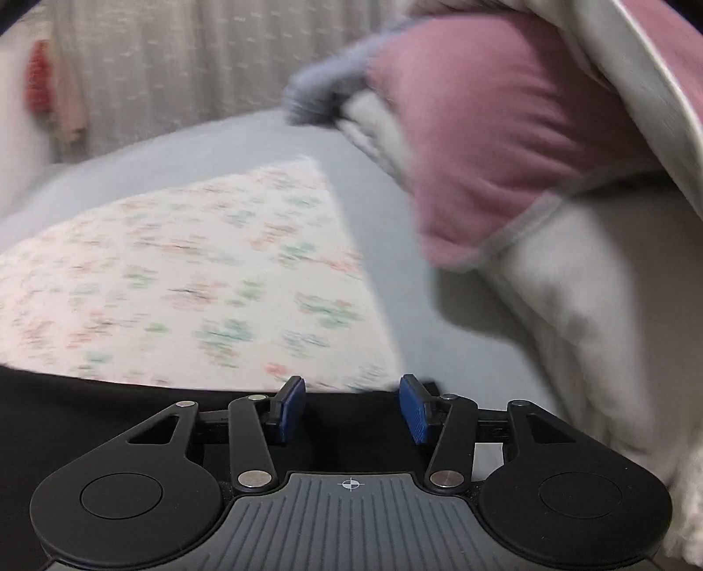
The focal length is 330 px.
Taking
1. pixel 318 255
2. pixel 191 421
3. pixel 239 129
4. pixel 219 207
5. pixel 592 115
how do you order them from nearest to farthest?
pixel 191 421 → pixel 592 115 → pixel 318 255 → pixel 219 207 → pixel 239 129

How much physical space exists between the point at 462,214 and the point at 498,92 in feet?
0.26

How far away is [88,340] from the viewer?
0.648 feet

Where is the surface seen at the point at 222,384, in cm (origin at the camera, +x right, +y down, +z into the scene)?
(-7.4, 4.4, 17.2)

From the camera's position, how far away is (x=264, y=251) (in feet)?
0.89

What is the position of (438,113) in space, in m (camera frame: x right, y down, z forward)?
(0.051, -0.119, 0.176)

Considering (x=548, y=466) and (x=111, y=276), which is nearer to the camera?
(x=548, y=466)

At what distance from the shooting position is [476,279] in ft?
0.76

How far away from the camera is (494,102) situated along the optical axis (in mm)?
150

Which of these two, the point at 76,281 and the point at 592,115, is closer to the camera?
the point at 592,115

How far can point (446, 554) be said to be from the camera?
0.04 meters

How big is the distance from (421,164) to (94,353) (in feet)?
0.88

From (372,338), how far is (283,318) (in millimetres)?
60

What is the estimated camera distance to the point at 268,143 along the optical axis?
567 mm

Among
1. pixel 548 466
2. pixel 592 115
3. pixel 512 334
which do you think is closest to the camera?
pixel 548 466

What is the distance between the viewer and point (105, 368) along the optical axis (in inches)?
6.97

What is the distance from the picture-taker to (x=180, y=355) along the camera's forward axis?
0.617 ft

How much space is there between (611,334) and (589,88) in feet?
0.43

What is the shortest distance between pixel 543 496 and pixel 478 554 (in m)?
0.02

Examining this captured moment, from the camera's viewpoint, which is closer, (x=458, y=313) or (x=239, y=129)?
(x=458, y=313)

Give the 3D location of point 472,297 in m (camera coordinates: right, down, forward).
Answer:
(0.080, -0.006, 0.217)

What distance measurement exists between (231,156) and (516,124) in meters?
0.52

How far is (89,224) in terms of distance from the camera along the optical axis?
372 mm
